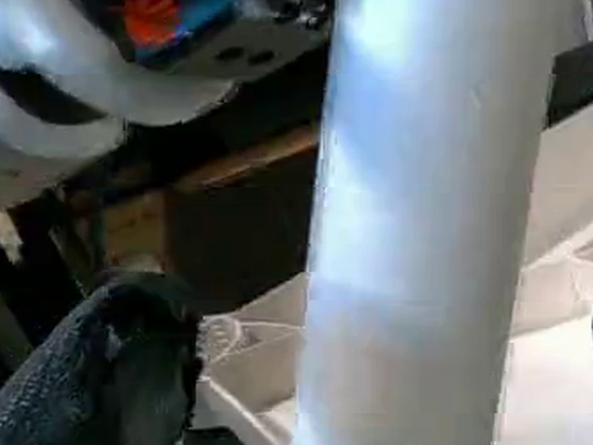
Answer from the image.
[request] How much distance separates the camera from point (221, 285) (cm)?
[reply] 54.0 centimetres.
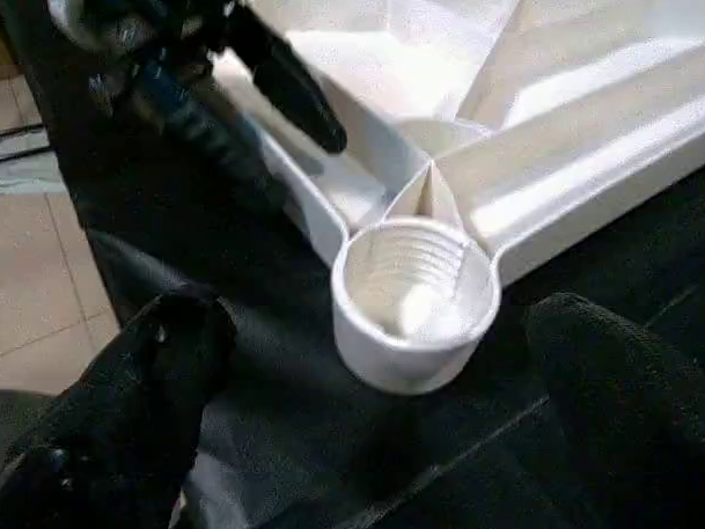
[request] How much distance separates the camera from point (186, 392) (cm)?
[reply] 7.5 centimetres.
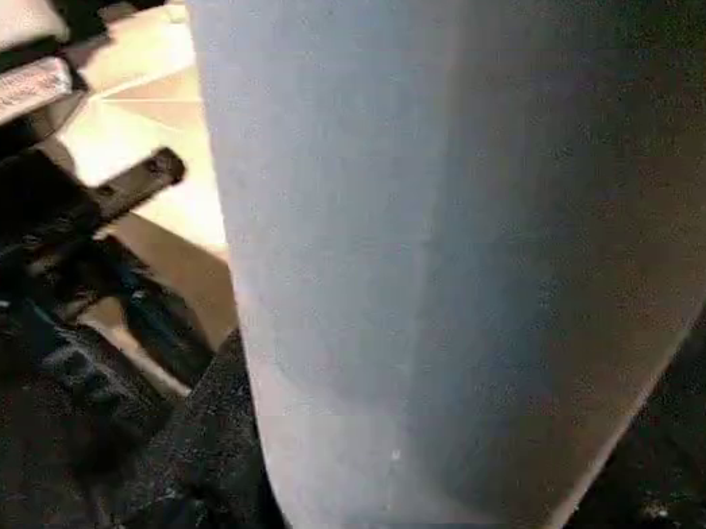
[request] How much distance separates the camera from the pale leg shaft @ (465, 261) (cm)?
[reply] 4.3 centimetres.
